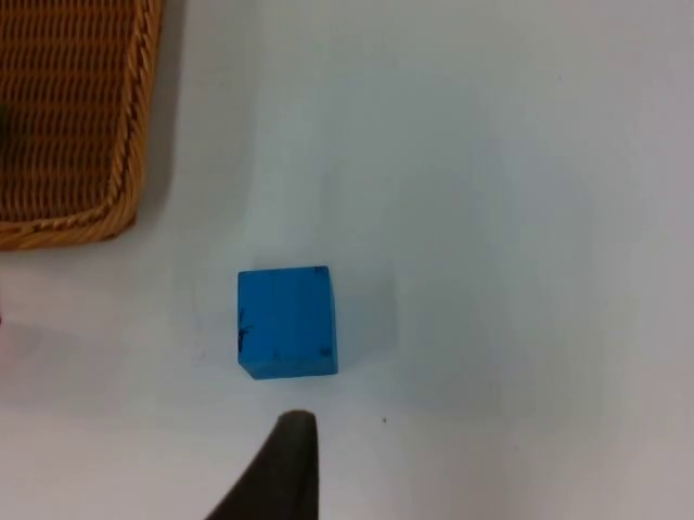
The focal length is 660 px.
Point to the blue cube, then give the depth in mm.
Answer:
(287,322), 342 mm

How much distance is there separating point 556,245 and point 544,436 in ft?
0.376

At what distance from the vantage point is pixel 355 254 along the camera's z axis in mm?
406

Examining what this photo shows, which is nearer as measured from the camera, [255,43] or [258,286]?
[258,286]

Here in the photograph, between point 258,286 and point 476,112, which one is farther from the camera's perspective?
point 476,112

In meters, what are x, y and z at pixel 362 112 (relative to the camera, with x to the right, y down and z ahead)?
(0.011, -0.111, 0.440)

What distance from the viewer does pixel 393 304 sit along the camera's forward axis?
39.4 centimetres

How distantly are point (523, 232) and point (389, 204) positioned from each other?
84 mm

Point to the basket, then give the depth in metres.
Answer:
[65,119], 0.432 metres

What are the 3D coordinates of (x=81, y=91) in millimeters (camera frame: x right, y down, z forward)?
(-173, -124, 438)

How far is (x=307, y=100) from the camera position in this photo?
44.5 centimetres

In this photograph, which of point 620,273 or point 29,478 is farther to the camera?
point 620,273

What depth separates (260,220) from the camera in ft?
1.367

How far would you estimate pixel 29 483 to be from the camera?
369 millimetres

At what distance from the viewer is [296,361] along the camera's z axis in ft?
1.119

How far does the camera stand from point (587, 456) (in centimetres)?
36.0

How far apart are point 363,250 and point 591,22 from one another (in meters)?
0.228

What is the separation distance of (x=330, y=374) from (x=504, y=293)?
0.114 meters

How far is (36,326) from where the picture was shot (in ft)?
1.312
